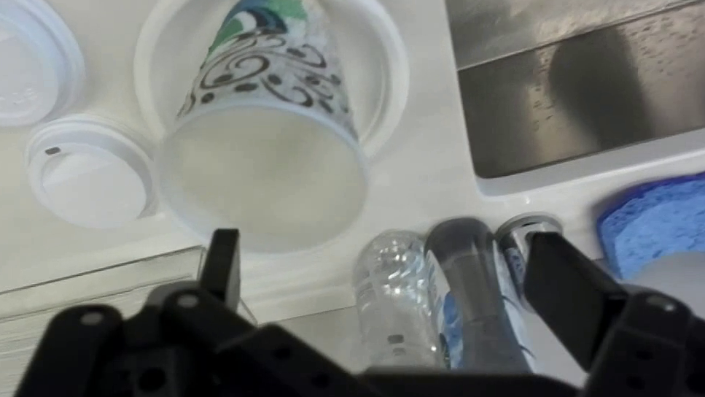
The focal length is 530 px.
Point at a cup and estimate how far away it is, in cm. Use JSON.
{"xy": [262, 163], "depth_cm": 20.3}
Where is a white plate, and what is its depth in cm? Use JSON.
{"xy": [190, 10], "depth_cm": 27.1}
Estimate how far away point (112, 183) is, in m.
0.343
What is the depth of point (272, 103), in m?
0.183
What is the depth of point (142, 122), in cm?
32.9
